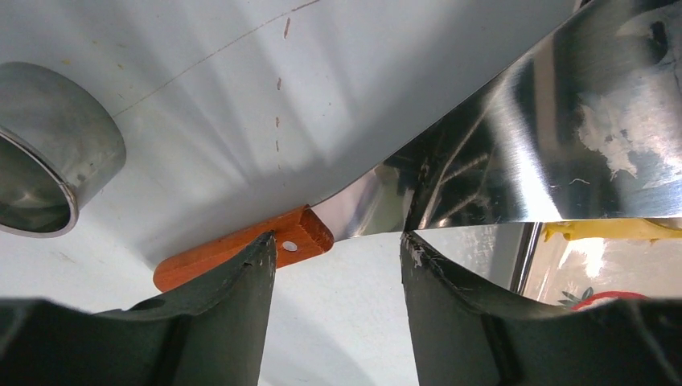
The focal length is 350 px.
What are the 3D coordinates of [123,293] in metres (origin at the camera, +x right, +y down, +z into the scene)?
(-0.152, 0.069, 0.236)

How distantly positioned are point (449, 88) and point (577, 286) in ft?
0.422

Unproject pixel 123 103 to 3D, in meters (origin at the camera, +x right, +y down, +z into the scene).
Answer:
(-0.087, -0.036, 0.136)

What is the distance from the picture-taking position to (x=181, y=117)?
137mm

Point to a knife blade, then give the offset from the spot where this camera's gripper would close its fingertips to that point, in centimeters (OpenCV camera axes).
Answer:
[514,161], offset (5.7, -3.0, -3.7)

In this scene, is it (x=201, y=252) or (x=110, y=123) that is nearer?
(x=110, y=123)

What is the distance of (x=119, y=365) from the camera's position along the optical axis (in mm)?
48

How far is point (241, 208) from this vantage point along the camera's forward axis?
0.168 meters

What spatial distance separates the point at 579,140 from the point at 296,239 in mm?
109

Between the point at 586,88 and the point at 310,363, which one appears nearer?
the point at 586,88

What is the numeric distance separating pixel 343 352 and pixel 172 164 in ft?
0.608

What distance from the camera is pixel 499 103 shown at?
0.103 meters

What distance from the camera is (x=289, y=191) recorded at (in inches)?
6.18

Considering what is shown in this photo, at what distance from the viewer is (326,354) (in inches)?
10.36

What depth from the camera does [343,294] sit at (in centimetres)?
20.7

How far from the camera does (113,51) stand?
0.122 m

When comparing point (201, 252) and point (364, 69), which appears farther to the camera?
point (201, 252)

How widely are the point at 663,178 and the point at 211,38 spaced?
0.487 ft

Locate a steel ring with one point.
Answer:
[48,178]
